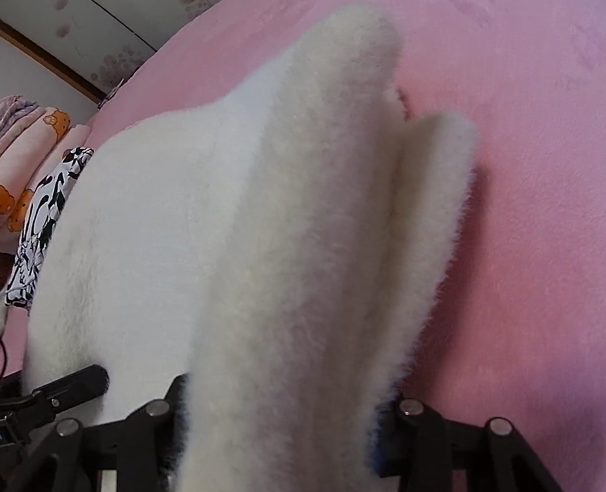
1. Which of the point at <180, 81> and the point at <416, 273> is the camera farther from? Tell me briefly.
That would be the point at <180, 81>.
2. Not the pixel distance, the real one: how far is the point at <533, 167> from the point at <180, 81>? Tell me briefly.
approx 608 millimetres
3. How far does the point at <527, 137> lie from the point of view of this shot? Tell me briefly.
Roughly 116 millimetres from the viewpoint.
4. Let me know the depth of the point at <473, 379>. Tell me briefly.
About 94 millimetres from the camera.
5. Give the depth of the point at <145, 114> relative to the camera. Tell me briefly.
The point at <145, 114> sits about 577 millimetres away.
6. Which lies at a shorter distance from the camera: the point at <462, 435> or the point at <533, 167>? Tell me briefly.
The point at <462, 435> sits closer.
